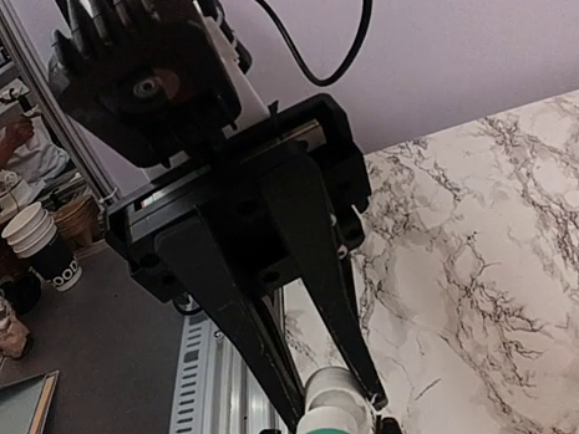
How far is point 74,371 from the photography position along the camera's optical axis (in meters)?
0.499

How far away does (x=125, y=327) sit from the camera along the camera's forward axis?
53.5 centimetres

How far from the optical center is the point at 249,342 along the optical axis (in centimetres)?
12.3

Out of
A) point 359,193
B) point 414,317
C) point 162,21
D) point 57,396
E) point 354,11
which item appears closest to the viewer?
point 162,21

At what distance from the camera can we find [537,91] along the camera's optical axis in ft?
2.156

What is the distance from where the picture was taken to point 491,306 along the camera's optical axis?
0.359 m

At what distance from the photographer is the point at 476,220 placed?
45.3cm

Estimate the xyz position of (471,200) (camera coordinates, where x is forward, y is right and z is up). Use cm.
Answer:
(48.3, 21.7, 2.0)

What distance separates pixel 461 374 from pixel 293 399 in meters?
0.257

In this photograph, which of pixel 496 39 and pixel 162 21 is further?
pixel 496 39

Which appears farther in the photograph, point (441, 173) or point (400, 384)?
point (441, 173)

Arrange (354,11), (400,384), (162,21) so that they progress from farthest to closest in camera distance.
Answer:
1. (354,11)
2. (400,384)
3. (162,21)

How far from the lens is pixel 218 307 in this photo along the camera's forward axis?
127 millimetres

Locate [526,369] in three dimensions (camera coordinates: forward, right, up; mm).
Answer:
(296, 191, -124)

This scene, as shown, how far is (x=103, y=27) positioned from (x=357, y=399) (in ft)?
0.365

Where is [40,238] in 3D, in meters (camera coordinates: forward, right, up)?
(0.621, -0.407, -0.032)

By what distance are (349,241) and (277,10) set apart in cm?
50.5

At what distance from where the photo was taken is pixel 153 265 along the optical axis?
15.1 cm

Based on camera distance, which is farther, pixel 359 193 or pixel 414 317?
pixel 414 317

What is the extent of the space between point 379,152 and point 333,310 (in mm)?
553

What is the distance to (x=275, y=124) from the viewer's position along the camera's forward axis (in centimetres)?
15.7

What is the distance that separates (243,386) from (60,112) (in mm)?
531

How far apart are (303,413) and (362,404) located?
18 millimetres
